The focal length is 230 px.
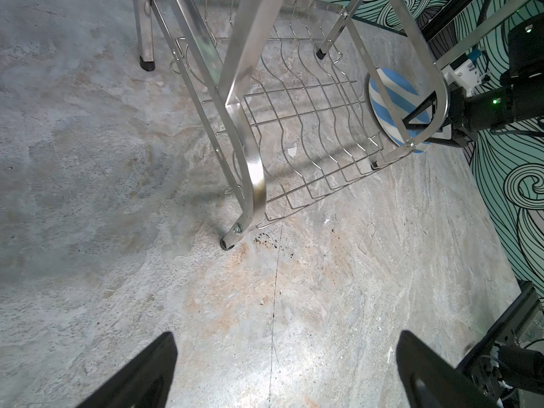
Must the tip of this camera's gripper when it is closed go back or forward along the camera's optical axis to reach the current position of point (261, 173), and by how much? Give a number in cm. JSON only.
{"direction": "forward", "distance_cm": 5.8}

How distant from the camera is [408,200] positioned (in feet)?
1.427

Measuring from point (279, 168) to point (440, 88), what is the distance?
0.240 meters

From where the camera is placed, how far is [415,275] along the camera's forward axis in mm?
387

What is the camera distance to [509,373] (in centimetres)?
36.1

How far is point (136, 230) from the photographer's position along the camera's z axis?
0.240 meters

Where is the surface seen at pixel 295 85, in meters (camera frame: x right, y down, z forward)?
(0.041, -0.189, 0.393)

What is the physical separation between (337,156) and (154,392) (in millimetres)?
371

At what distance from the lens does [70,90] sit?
0.831ft

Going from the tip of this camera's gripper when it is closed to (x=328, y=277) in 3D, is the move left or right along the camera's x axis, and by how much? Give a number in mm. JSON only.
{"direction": "right", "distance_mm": 74}

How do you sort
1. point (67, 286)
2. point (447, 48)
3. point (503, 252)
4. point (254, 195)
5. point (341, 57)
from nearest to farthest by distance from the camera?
point (254, 195)
point (67, 286)
point (341, 57)
point (503, 252)
point (447, 48)

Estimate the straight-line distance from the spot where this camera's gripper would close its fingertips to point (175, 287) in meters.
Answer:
0.181

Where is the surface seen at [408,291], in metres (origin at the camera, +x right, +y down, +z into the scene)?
(0.232, 0.138, 0.370)

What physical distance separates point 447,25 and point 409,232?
2.108 feet

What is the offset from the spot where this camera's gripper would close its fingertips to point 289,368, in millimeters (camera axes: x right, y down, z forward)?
(16, 125, 168)

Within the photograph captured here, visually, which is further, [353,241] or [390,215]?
[390,215]

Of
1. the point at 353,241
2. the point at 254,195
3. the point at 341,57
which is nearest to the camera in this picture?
the point at 254,195

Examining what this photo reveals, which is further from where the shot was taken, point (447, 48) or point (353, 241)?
point (447, 48)

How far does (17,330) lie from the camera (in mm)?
189

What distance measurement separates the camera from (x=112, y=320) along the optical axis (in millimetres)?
212

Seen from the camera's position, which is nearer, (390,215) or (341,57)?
(390,215)

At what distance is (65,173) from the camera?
0.230 meters

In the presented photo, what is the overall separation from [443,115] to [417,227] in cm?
20.2

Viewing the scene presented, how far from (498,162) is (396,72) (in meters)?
0.367

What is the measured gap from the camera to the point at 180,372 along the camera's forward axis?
8.69 inches

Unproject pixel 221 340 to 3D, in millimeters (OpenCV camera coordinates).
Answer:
(-52, 134, 242)

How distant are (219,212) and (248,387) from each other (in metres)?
0.179
